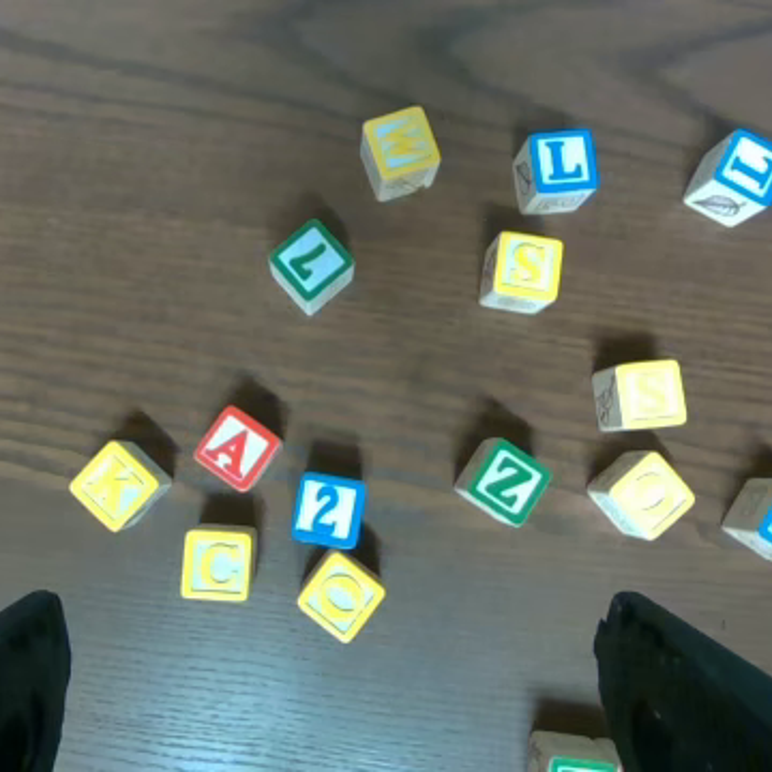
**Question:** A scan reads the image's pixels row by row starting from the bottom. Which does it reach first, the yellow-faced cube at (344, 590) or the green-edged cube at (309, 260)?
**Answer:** the yellow-faced cube

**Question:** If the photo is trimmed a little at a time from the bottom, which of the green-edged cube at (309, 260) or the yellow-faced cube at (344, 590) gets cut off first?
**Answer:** the yellow-faced cube

